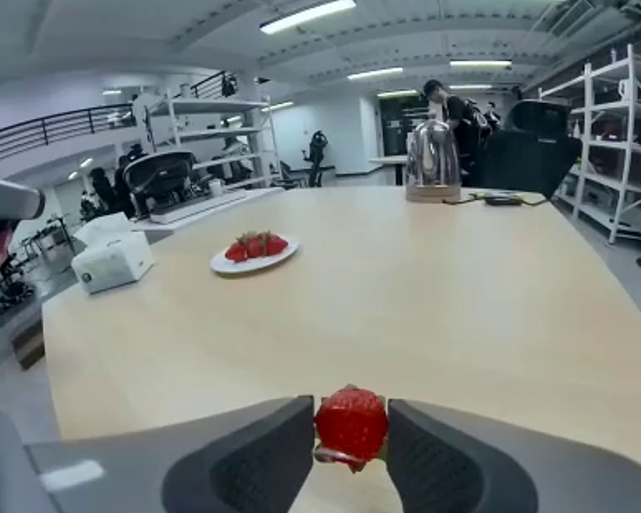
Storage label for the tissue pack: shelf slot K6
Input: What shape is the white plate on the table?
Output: Round
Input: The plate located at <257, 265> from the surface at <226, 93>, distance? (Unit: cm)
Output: about 809.7 cm
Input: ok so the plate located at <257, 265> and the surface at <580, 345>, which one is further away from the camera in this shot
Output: the plate located at <257, 265>
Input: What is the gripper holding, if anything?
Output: A red strawberry
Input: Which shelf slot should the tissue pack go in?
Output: Shelf slot K6
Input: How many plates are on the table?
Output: There is one plate on the table.
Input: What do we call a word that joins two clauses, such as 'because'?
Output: A word that joins two clauses is called a conjunction.
